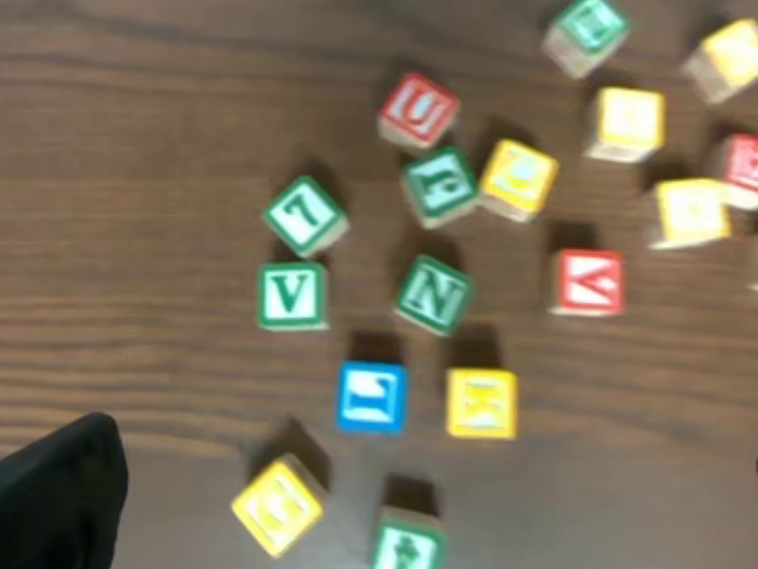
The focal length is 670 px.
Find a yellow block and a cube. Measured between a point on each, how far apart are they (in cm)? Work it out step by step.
Yellow block: pixel (480, 394), depth ≈ 31.6 cm
Cube: pixel (736, 54), depth ≈ 36.1 cm
Difference in the image plane ≈ 22.2 cm
Depth difference = 36.1 - 31.6 = 4.5 cm
Straight-line distance = √(difference in the image plane² + depth difference²) = √(22.2² + 4.5²) = 22.7 cm
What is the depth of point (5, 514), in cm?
7.1
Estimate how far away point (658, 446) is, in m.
0.344
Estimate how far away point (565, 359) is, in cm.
35.1
